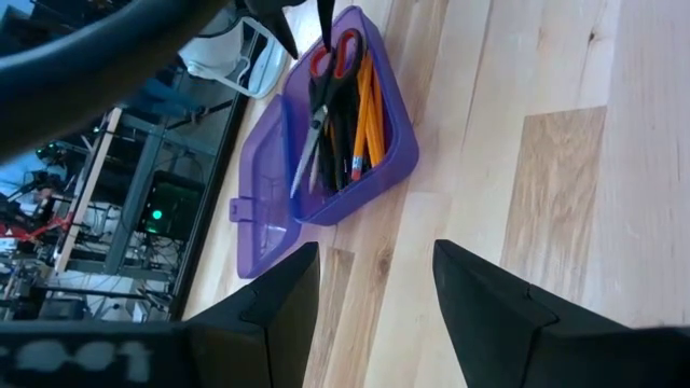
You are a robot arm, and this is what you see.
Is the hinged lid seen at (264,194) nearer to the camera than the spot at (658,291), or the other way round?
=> The spot at (658,291)
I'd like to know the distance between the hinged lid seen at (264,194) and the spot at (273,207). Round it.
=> 4 centimeters
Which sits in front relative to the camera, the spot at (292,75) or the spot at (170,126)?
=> The spot at (292,75)
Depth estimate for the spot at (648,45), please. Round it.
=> 20 centimeters
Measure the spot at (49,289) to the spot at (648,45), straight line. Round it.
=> 374 centimeters
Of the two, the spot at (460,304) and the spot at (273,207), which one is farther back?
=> The spot at (273,207)
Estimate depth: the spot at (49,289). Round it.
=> 278 centimeters
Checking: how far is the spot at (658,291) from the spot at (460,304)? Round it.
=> 15 centimeters
